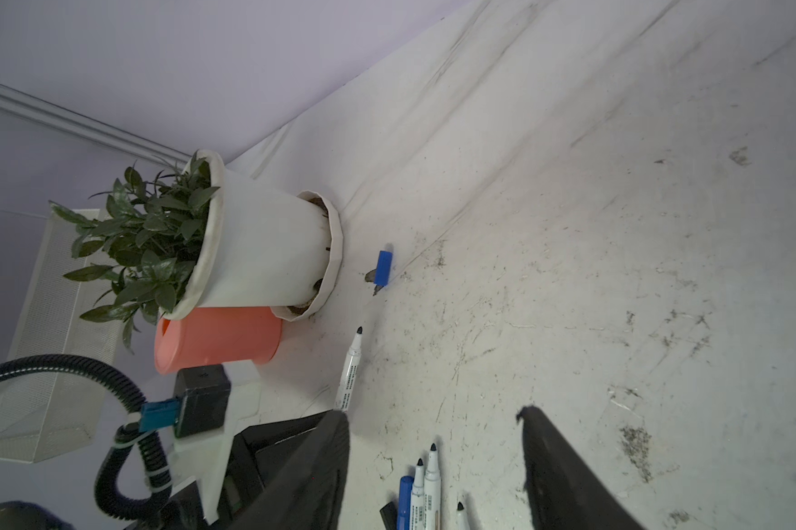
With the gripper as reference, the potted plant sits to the left.
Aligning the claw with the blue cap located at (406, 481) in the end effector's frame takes 2.1 centimeters to the left and 19.4 centimeters down.
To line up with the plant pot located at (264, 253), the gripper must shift left.
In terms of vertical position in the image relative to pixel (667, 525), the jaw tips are further up.
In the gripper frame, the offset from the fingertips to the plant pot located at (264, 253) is 17.3 centimeters to the left, 5.4 centimeters down and 21.7 centimeters forward.
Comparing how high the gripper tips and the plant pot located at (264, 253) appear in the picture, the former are lower.
